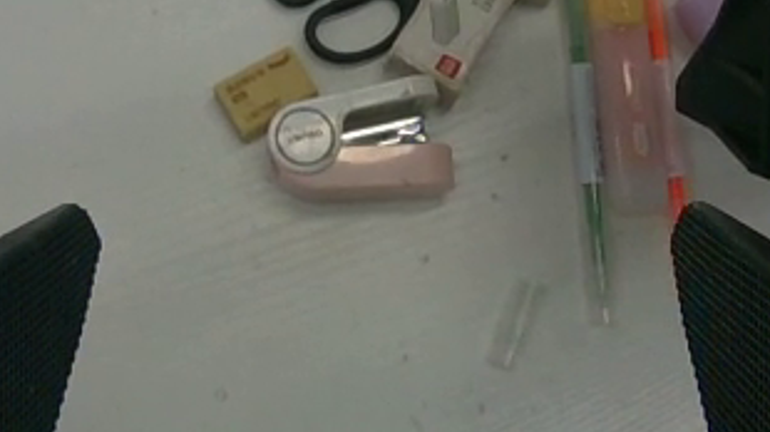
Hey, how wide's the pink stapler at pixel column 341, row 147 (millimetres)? 38 millimetres.
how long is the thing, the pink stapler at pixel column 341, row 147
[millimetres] 55 millimetres.
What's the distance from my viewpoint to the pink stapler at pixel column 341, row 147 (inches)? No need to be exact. 13 inches.
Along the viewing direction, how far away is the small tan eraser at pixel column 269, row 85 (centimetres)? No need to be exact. 35 centimetres.
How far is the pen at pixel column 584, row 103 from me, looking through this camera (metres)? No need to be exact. 0.38 metres.
